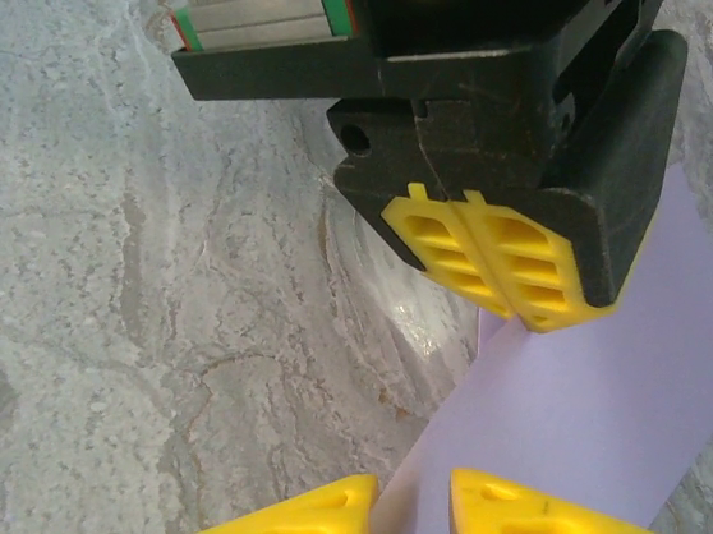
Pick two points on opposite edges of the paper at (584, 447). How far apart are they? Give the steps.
True span ≈ 8.7 cm
Endpoints: (486, 343), (652, 519)
Apparent span = √((652 - 486)² + (519 - 343)²) = 242 px
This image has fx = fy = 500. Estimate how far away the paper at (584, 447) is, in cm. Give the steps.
Distance from the camera = focal length · true span / apparent span = 500 · 8.7 / 242 = 18.0 cm
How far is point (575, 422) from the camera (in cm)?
17.3
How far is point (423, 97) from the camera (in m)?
0.068
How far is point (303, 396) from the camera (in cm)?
14.5
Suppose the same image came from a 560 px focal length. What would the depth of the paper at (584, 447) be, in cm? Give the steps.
Distance from the camera = focal length · true span / apparent span = 560 · 8.7 / 242 = 20.1 cm
